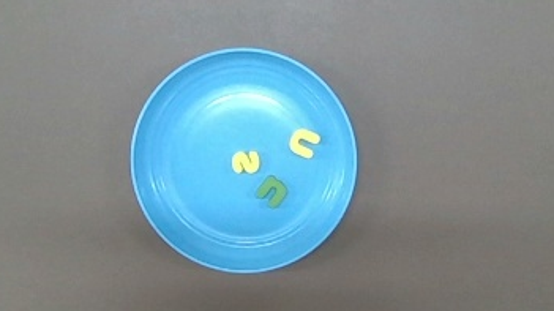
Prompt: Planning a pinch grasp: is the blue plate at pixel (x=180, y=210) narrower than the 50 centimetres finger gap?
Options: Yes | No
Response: Yes

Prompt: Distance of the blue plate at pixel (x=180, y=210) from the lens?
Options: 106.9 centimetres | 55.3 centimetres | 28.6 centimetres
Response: 55.3 centimetres

